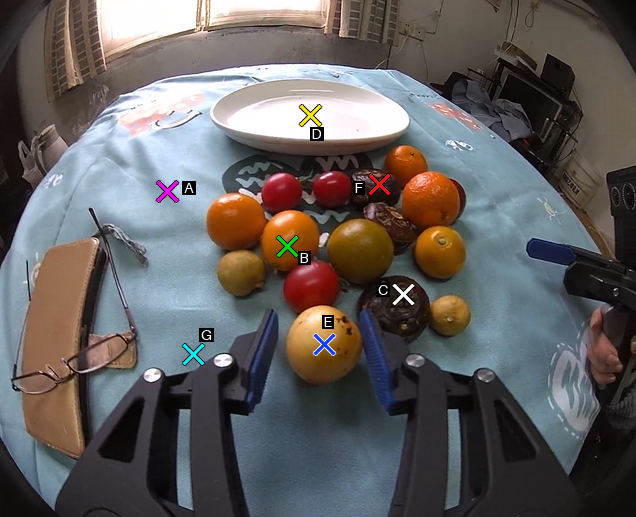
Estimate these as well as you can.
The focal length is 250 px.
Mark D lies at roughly 29.7 cm from the camera.
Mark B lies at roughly 13.6 cm from the camera.
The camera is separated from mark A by 18.4 cm.
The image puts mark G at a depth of 11.4 cm.
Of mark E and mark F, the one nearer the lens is mark E.
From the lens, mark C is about 12.7 cm away.
